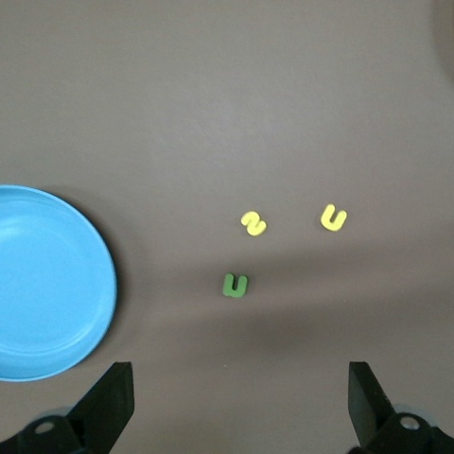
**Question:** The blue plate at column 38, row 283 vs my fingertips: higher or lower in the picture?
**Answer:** higher

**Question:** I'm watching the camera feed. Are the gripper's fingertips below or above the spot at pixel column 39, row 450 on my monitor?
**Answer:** above

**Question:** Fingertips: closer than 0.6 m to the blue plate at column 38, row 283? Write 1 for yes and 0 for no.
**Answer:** 1

